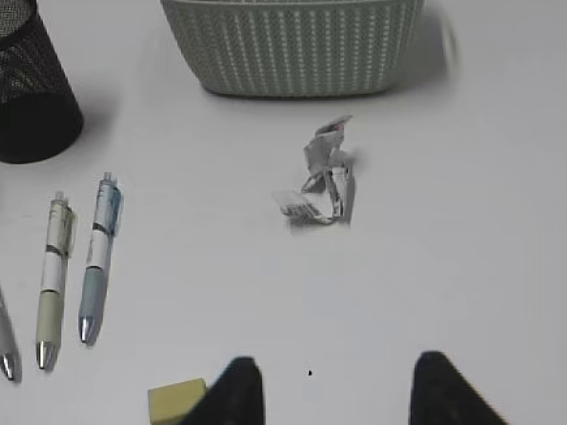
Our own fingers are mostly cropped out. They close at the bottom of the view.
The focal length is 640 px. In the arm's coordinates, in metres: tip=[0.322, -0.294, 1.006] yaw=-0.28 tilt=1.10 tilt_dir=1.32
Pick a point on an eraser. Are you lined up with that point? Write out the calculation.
Eraser: at (171, 402)
Going straight down, the gripper lands: below the image
Gap right in the image ≈ -0.105 m
Gap up in the image ≈ 0.113 m
Image right, in the arm's axes = (cos(yaw), sin(yaw)) = (cos(-0.28), sin(-0.28)) = (0.961, -0.276)
Image up, in the arm's axes = (-sin(yaw), cos(yaw)) = (0.276, 0.961)
Move = gap right × image right + gap up × image up = -0.105 × (0.961, -0.276) + 0.113 × (0.276, 0.961) = (-0.070, 0.138) m
Target = tip + move = (0.322, -0.294) + (-0.070, 0.138) = (0.252, -0.156) m
Length of the move = √((-0.070)² + 0.138²) = 0.155 m
Lined up (within 0.02 m)? 0.155 ≥ 0.02, so no
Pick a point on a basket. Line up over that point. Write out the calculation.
Basket: at (253, 39)
Going straight down, the gripper lands: below the image
Gap right in the image ≈ -0.067 m
Gap up in the image ≈ 0.380 m
Image right, in the arm's axes = (cos(yaw), sin(yaw)) = (cos(-0.28), sin(-0.28)) = (0.961, -0.276)
Image up, in the arm's axes = (-sin(yaw), cos(yaw)) = (0.276, 0.961)
Move = gap right × image right + gap up × image up = -0.067 × (0.961, -0.276) + 0.380 × (0.276, 0.961) = (0.040, 0.384) m
Target = tip + move = (0.322, -0.294) + (0.040, 0.384) = (0.362, 0.090) m
Length of the move = √(0.040² + 0.384²) = 0.386 m
Lined up already (within 0.02 m)? 0.386 ≥ 0.02, so no
